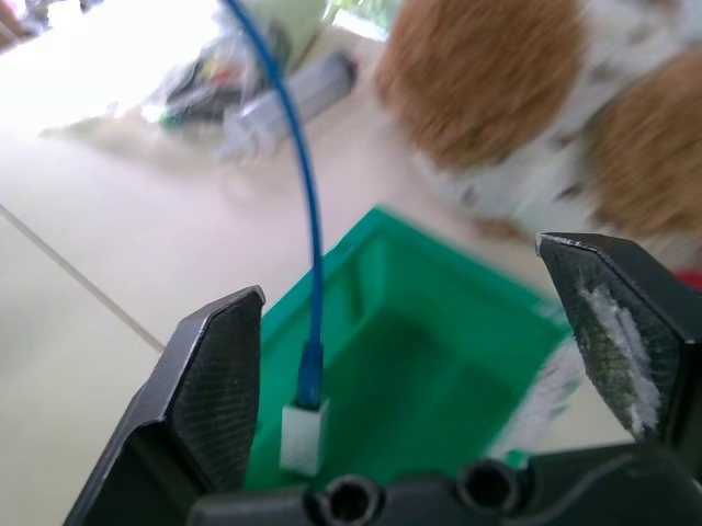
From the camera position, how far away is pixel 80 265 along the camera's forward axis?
13.84 inches

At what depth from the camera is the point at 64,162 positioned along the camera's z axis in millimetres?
425

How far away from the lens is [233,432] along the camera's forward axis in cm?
7.7

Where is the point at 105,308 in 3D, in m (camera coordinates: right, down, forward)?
(-0.182, 0.035, 0.327)

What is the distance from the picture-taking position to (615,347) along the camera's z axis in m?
0.072

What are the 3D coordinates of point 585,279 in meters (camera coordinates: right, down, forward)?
(0.045, 0.003, 0.081)

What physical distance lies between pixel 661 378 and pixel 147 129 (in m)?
0.474

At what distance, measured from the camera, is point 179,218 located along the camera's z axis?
0.375 metres

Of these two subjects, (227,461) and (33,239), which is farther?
(33,239)

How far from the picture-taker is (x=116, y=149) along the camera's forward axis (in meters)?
0.428

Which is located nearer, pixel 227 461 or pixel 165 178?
pixel 227 461

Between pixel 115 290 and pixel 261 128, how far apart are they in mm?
180

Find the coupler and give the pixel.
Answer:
(302, 436)

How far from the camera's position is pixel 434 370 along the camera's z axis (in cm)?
25.6

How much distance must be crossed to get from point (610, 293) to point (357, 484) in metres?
0.052

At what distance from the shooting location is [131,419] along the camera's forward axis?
6.0 centimetres

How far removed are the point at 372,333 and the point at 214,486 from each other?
20.7 centimetres

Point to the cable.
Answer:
(315,230)

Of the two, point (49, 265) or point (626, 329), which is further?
point (49, 265)
